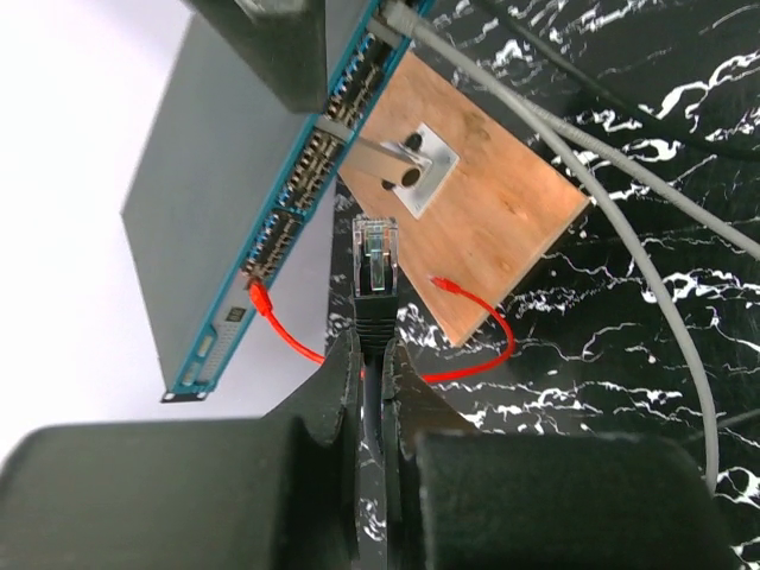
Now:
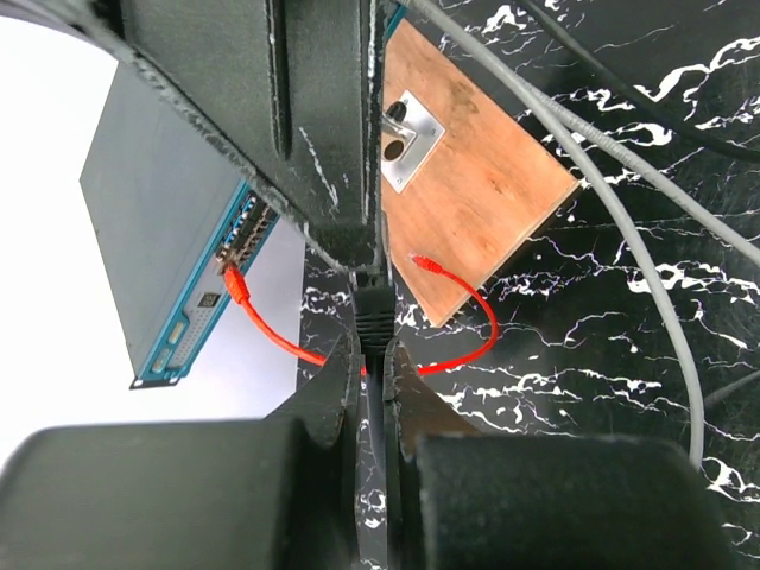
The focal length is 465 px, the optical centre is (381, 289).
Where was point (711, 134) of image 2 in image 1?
[717, 145]
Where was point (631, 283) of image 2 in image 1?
[645, 294]
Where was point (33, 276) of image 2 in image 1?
[77, 301]
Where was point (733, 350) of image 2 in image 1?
[752, 356]
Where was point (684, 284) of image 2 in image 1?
[698, 292]
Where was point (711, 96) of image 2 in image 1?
[712, 111]
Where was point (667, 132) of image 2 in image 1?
[672, 147]
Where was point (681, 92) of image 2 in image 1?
[682, 108]
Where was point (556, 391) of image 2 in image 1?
[576, 405]
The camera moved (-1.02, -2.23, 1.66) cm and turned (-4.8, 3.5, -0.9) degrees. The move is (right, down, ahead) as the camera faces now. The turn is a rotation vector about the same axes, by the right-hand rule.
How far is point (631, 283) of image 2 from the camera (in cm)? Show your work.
In image 1: (645, 294)
Lens distortion: small
With the camera's turn undone = (645, 294) rotated by (4.8, -3.5, 0.9) degrees = (609, 259)
Parallax in y = 259 − 283 = -24 px
Pixels from centre = 259 − 289 = -30 px
Depth = (focal length × move down − pixels from centre × move ahead) ÷ parallax = (465 × (-2.23) − (-30) × 1.66) ÷ (-24) = (-1036.95 − (-49.8)) ÷ (-24) = -987.15 ÷ (-24) = 41.1 cm
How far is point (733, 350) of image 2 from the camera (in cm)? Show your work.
In image 1: (752, 356)
Lens distortion: small
With the camera's turn undone = (752, 356) rotated by (4.8, -3.5, 0.9) degrees = (704, 320)
Parallax in y = 320 − 350 = -30 px
Pixels from centre = 320 − 289 = 31 px
Depth = (focal length × move down − pixels from centre × move ahead) ÷ parallax = (465 × (-2.23) − 31 × 1.66) ÷ (-30) = (-1036.95 − 51.46) ÷ (-30) = -1088.41 ÷ (-30) = 36.3 cm
